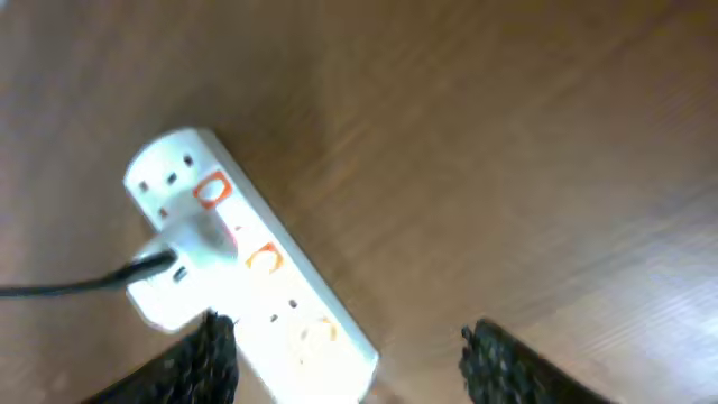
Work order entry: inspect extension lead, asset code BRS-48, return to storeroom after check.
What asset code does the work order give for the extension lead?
The work order gives the asset code BRS-48.
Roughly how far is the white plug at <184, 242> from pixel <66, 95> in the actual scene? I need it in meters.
0.196 m
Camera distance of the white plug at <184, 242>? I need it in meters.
0.195 m
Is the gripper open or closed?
The gripper is open.
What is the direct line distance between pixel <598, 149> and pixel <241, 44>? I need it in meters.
0.216 m
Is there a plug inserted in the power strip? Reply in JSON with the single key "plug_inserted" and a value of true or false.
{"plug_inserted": true}
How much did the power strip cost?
The photo can't show what the power strip cost, so I can't tell.
